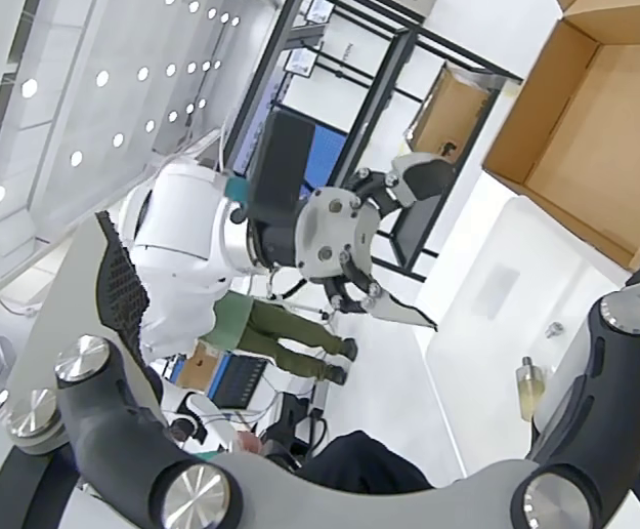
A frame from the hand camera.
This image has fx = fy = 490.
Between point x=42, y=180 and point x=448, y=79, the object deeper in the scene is point x=42, y=180.
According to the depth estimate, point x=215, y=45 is 5.87m from the camera.
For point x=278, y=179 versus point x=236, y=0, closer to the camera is point x=278, y=179.
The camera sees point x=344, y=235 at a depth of 0.37m.
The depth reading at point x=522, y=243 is 0.46m.
